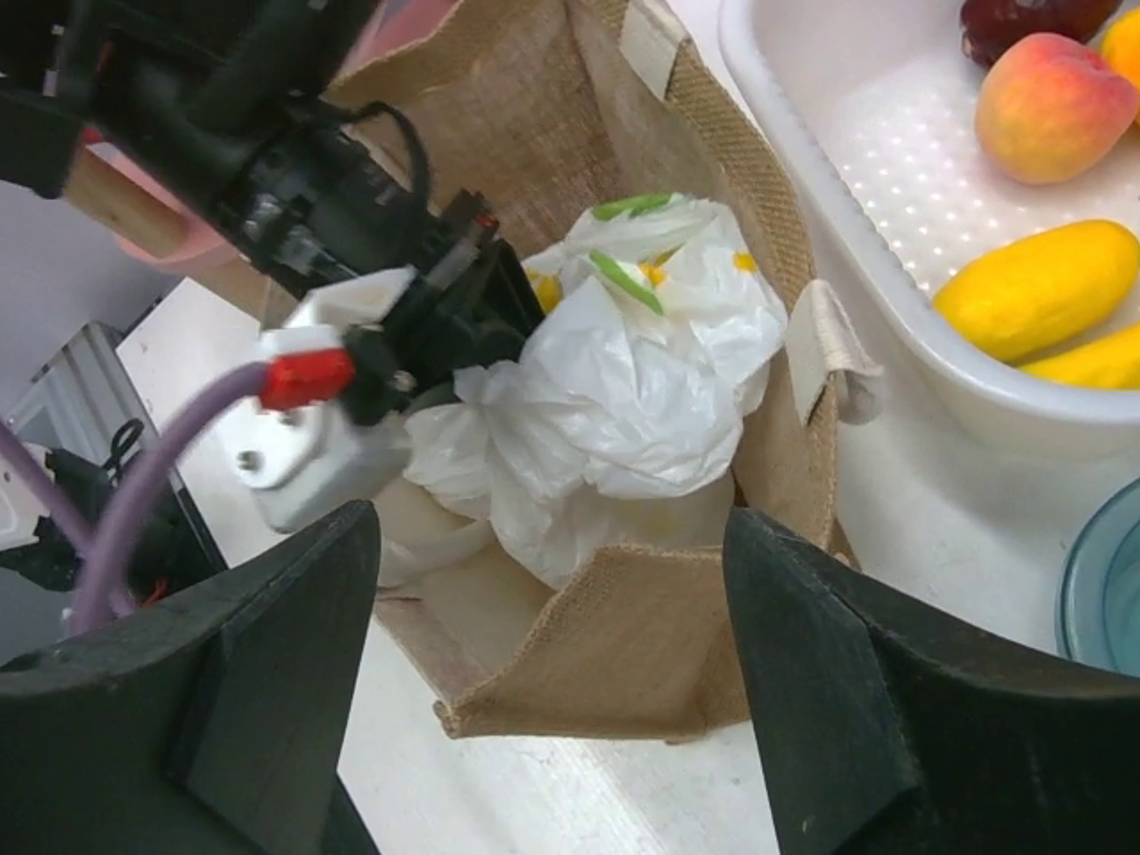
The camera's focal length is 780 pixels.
Operator: Assuming x increases rightward, does the white basket @ 882,198 have a larger x-coordinate than the image's centre pixel?
Robot: yes
Operator: Rotate the picture 90 degrees clockwise: which edge, bottom or top, is the peach now closer to?
Robot: bottom
Operator: For a person standing where the camera is and facing the same way, which hand, right or left, is farther from the peach?
Robot: left
